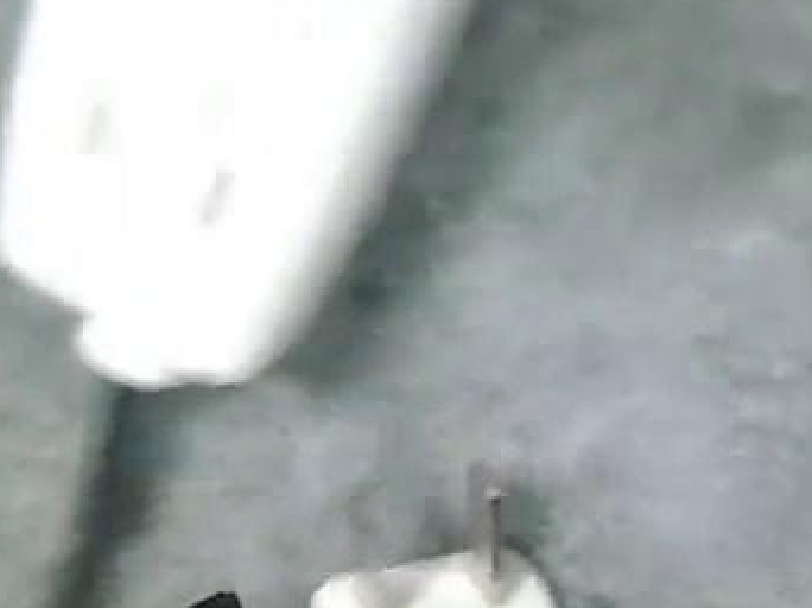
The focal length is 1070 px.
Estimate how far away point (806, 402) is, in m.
0.102
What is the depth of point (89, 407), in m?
0.127
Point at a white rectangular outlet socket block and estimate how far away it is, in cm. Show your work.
Location: (233, 48)
Edges: (16, 73), (402, 154)
Size in pixels = sqrt((402 - 16)**2 + (154 - 73)**2) = 394 px
True size ~ 3.4 cm
Depth = focal length * true size / size in pixels = 1070 * 3.4 / 394 = 9.2 cm
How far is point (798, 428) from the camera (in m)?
0.103
